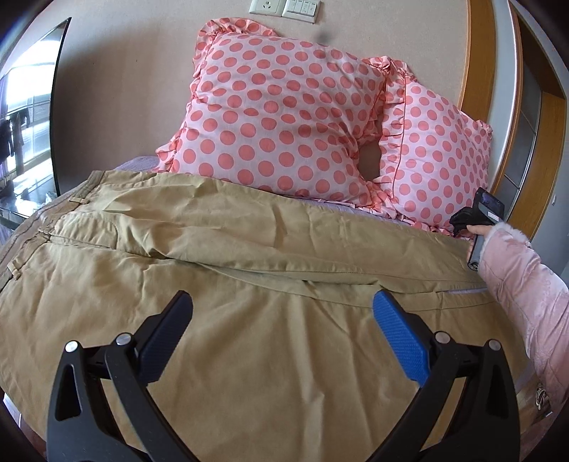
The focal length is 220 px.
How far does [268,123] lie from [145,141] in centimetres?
40.5

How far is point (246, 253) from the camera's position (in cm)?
21.2

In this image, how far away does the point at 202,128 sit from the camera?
13.67 inches

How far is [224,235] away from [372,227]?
0.244 metres

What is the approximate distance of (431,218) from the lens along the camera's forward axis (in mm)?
425

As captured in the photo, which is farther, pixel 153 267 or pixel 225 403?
pixel 153 267

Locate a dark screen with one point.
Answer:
[32, 117]

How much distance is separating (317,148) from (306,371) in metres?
0.374

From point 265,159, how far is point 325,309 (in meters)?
0.274

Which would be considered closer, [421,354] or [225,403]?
[421,354]

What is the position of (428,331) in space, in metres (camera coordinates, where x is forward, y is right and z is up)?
(0.067, 0.058, -0.040)

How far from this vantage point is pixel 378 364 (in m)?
0.154

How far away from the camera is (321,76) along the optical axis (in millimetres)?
373

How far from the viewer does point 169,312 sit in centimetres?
8.3

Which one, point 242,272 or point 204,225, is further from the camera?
point 204,225

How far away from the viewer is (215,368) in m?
0.130

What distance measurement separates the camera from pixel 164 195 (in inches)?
11.72

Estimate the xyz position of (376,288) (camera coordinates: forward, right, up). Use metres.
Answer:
(0.232, 0.107, -0.065)
